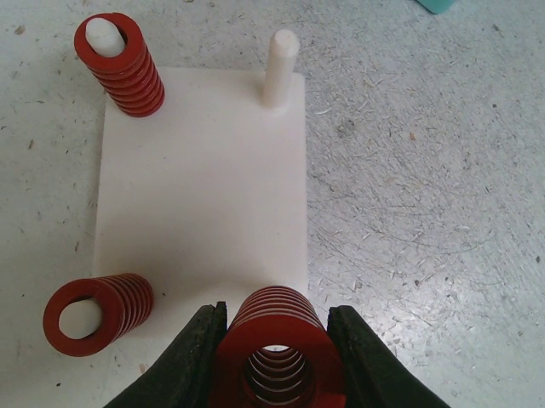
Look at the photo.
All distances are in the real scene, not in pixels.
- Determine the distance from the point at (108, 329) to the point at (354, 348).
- A straight line from the point at (108, 329) to the point at (354, 348) would be 4.7 inches long.
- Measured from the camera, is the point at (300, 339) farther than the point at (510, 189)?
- no
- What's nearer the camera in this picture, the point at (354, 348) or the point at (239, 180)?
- Of the point at (354, 348) and the point at (239, 180), the one in front from the camera's view is the point at (354, 348).
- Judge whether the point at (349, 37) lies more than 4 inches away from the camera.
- yes
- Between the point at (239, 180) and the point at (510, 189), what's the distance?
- The estimated distance from the point at (510, 189) to the point at (239, 180) is 7.3 inches.
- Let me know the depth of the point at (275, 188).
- The camera sees the point at (275, 188) at a depth of 8.3 inches.
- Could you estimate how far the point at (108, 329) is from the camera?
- The depth of the point at (108, 329) is 5.6 inches.
